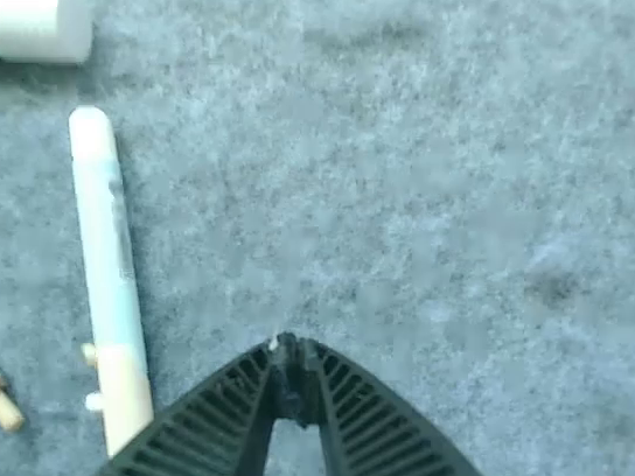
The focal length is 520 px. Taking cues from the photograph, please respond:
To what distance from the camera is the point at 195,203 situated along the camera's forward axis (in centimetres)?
15.2

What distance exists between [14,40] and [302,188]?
0.289 feet

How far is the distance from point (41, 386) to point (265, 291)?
66 mm

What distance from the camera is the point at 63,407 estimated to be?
144 mm

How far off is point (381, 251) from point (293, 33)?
2.80 inches

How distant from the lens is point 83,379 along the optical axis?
0.145 metres

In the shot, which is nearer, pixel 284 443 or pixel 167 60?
pixel 284 443

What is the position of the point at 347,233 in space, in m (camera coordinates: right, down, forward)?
(0.008, -0.001, 0.148)

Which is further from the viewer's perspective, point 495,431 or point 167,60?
point 167,60

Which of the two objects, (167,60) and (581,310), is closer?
(581,310)

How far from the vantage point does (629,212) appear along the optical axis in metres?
0.143

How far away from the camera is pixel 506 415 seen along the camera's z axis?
0.444 ft

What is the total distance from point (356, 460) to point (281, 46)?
12.0 cm

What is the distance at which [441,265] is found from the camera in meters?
0.144

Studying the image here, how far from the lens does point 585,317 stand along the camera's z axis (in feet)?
0.455

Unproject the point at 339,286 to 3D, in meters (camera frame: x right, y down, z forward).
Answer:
(0.006, 0.013, 0.145)

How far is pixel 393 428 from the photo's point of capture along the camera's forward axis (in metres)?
0.096

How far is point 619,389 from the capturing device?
0.134 meters

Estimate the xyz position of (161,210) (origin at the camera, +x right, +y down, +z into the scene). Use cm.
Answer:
(-4.5, -0.8, 15.3)

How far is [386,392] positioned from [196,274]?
0.068 m

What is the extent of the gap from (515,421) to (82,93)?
15.4cm
